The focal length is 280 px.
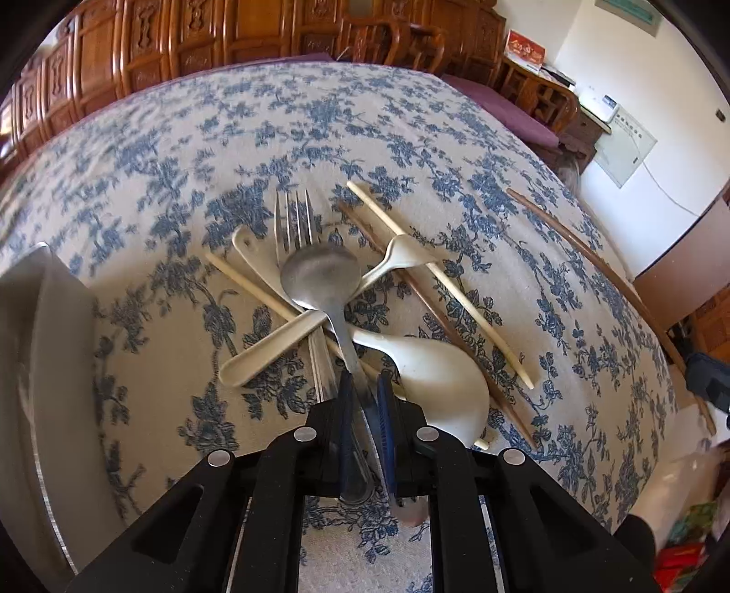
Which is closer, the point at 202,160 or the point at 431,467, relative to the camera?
the point at 431,467

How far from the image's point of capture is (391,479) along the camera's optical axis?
0.225 feet

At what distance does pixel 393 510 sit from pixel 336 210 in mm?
186

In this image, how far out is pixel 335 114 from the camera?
0.26m

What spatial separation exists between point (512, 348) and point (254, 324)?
0.15 meters

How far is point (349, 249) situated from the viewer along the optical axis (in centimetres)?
16.2

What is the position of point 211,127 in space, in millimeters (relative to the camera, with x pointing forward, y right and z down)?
(226, -168, -202)

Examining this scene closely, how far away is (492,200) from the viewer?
0.762ft

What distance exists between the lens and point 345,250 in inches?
6.28

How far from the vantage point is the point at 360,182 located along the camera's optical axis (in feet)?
0.68

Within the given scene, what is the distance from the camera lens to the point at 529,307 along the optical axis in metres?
0.18

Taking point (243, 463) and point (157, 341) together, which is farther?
point (157, 341)

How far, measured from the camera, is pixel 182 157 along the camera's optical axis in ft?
0.64

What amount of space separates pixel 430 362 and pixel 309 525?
9.6 cm

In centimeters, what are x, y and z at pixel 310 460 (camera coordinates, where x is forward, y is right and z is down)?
(7.2, -1.6, 4.4)

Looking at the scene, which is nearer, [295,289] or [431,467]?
[431,467]

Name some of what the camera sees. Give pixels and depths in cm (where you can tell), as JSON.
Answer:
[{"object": "metal fork", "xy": [294, 219], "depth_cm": 17.7}, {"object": "white soup spoon", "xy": [438, 379], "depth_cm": 11.9}, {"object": "cream plastic fork", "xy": [402, 256], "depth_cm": 15.0}, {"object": "metal tray", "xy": [41, 365]}, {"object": "metal spoon", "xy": [320, 278], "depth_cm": 14.7}]

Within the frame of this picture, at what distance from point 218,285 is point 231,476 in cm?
11.4
